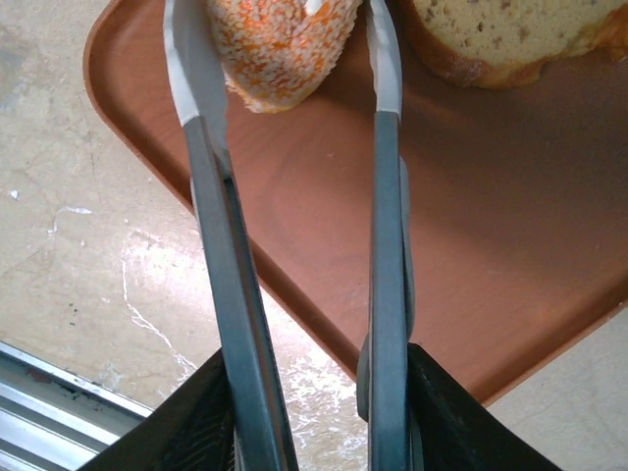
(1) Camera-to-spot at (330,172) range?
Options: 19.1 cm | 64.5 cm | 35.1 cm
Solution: 19.1 cm
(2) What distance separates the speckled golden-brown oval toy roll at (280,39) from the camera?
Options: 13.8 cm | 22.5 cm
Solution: 13.8 cm
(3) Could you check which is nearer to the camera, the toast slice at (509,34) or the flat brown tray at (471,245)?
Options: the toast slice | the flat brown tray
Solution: the toast slice
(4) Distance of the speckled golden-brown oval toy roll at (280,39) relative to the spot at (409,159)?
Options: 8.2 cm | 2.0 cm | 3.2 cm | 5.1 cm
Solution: 8.2 cm
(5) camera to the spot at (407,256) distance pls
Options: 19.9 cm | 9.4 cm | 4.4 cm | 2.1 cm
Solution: 9.4 cm
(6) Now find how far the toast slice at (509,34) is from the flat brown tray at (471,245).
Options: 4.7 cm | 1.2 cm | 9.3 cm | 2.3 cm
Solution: 9.3 cm
